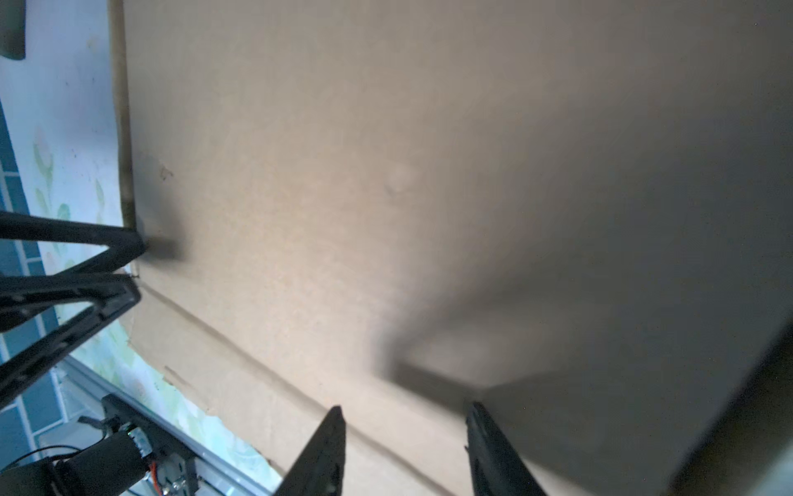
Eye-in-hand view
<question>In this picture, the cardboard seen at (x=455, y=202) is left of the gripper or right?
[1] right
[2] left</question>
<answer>1</answer>
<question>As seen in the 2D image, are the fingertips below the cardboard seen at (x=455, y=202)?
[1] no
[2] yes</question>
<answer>2</answer>
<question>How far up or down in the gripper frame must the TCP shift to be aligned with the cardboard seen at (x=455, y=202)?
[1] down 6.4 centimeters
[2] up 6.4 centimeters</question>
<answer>2</answer>
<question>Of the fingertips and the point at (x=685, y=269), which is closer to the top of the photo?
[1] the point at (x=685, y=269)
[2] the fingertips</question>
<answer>1</answer>
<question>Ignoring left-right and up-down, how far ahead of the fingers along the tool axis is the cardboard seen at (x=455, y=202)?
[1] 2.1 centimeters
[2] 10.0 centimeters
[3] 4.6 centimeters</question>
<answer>1</answer>
